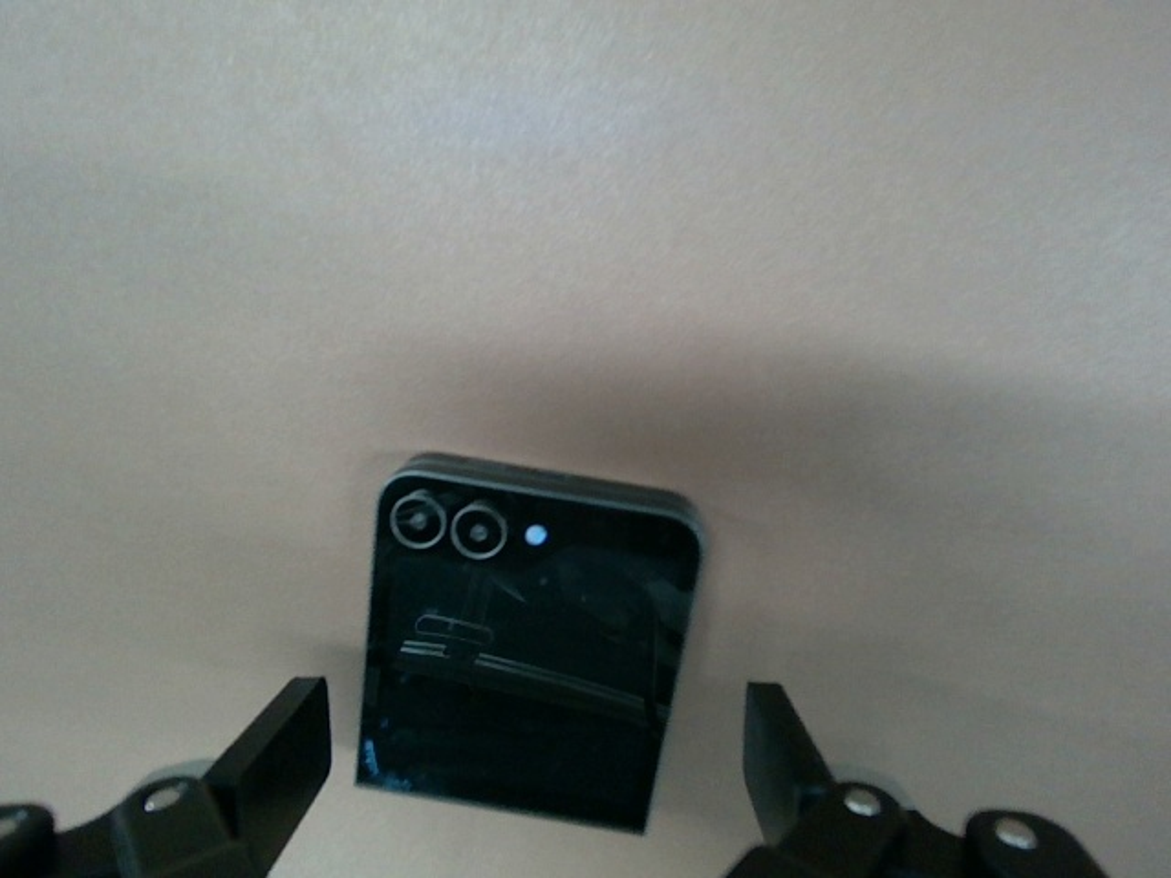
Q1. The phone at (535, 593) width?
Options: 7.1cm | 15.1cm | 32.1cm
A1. 7.1cm

